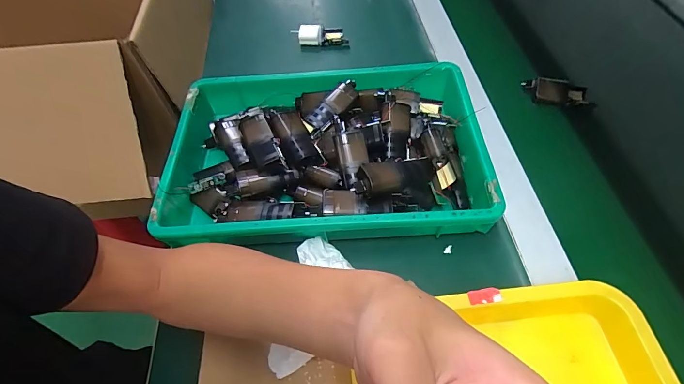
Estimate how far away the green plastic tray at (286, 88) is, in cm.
43.7
